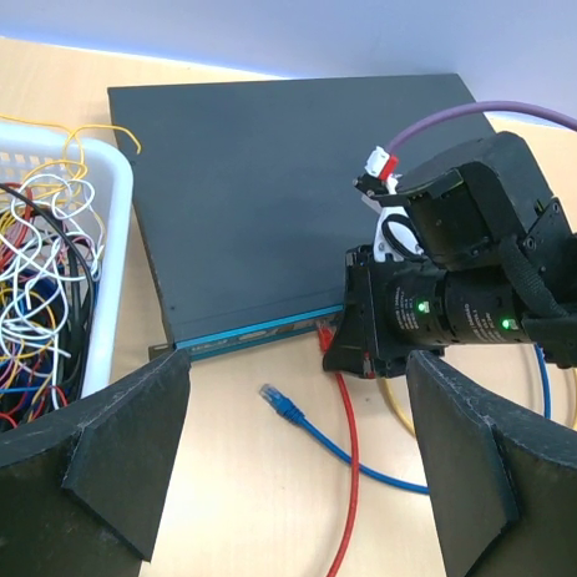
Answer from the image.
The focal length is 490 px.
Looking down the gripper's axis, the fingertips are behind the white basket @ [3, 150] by 229 mm.
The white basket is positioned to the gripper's left.
